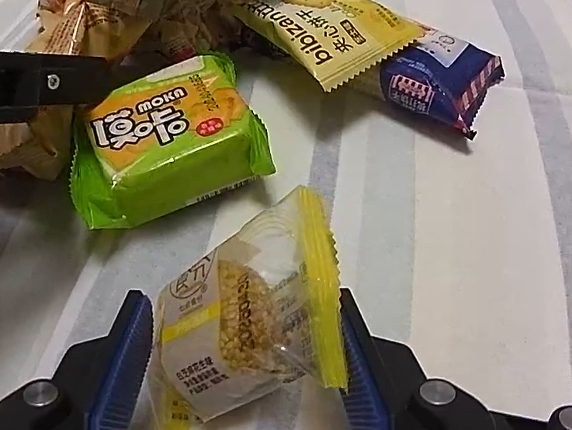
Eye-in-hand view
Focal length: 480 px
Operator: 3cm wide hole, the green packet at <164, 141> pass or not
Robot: no
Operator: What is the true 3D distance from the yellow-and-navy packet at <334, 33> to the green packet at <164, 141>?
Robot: 8.2cm
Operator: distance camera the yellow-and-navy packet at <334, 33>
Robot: 18.4cm
